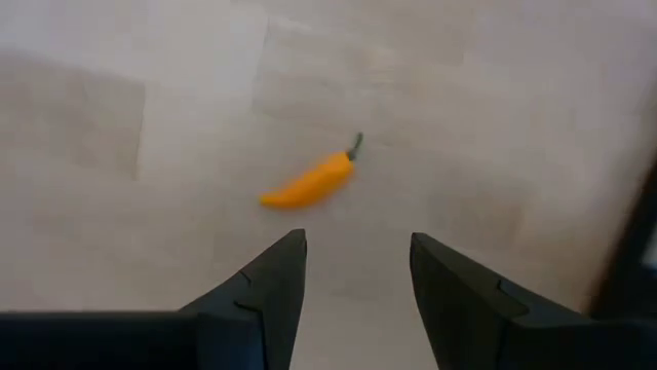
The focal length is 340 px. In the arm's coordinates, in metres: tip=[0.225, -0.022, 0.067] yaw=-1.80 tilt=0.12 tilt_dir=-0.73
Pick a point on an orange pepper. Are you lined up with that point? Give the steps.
Orange pepper: at (311, 180)
Where the gripper would land: (342, 187)
Gap right in the image: about -0.016 m
Gap up in the image: about 0.007 m
Image right, in the arm's axes = (cos(yaw), sin(yaw)) = (cos(-1.80), sin(-1.80)) = (-0.227, -0.974)
Image up, in the arm's axes = (-sin(yaw), cos(yaw)) = (0.974, -0.227)
Move = gap right * image right + gap up * image up = -0.016 * (-0.227, -0.974) + 0.007 * (0.974, -0.227) = (0.010, 0.014) m
Target = tip + move = (0.225, -0.022) + (0.010, 0.014) = (0.235, -0.008) m
Distance to move = sqrt(0.010^2 + 0.014^2) = 0.017 m
Lined up (within 0.02 m)? 0.017 < 0.02, so yes
